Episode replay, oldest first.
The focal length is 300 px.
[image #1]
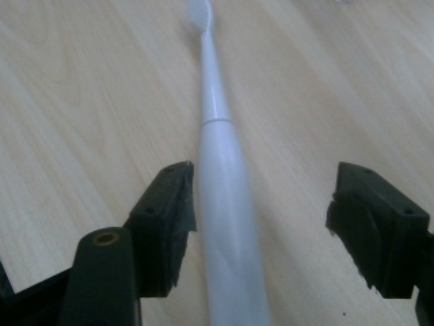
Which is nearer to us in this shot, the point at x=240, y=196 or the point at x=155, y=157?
The point at x=240, y=196 is in front.
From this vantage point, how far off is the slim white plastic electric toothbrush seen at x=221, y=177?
Close to 138 mm.
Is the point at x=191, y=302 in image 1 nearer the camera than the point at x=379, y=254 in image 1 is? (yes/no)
No.
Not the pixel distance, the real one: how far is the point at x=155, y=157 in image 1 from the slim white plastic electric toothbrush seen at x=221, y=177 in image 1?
43 mm or so.
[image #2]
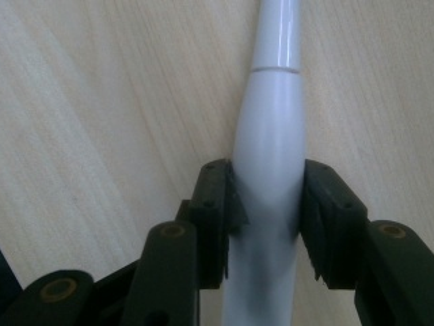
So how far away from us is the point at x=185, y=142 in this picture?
I'd say 116 mm.
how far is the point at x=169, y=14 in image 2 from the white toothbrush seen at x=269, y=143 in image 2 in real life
63 mm or so.
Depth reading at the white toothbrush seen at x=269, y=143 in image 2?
The camera is 82 mm from the white toothbrush seen at x=269, y=143 in image 2.
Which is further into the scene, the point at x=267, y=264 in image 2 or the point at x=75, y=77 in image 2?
The farther one is the point at x=75, y=77 in image 2.
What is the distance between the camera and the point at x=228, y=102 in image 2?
That's 113 mm.
